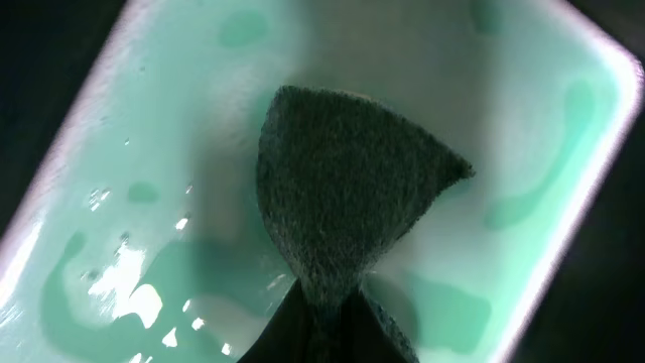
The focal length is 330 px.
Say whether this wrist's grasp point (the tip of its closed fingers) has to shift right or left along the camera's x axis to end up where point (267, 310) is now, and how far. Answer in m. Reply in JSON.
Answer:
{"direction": "left", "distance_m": 0.018}

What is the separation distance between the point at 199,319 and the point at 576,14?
0.552ft

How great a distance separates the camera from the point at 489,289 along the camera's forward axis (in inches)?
4.97

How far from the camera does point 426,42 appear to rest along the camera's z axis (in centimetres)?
10.9

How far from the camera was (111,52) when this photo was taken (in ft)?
0.298

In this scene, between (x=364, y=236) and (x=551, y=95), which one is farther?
(x=551, y=95)

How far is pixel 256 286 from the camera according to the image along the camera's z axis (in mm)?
108

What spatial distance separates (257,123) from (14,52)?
6.5 centimetres

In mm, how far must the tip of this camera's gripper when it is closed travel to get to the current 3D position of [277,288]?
21

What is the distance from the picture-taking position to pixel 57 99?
0.089m

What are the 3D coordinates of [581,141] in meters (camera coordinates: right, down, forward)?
(0.100, -0.016, 0.126)

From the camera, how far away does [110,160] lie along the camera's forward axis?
0.309 feet

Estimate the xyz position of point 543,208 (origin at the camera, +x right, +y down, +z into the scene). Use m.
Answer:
(0.085, 0.010, 0.127)

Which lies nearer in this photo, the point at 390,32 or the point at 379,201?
the point at 379,201

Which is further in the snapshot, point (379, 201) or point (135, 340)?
point (135, 340)

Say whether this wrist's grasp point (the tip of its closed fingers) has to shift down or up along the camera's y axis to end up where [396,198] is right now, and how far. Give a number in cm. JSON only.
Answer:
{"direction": "up", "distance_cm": 3.0}

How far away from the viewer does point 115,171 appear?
0.095 m

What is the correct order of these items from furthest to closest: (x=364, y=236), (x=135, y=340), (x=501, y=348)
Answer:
(x=501, y=348) → (x=135, y=340) → (x=364, y=236)

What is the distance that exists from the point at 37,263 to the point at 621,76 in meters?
0.209

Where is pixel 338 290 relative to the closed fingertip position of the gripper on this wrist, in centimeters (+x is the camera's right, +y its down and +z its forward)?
(0.4, -0.9, -2.1)

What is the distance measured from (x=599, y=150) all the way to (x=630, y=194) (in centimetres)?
2.0

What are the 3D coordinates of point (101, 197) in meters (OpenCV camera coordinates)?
(-0.066, 0.004, 0.095)

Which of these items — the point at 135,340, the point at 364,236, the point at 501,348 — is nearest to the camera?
the point at 364,236

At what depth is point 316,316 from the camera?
2.89 inches

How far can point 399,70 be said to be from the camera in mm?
109

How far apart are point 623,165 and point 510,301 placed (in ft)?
0.229

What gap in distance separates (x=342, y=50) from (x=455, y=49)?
1.57 inches
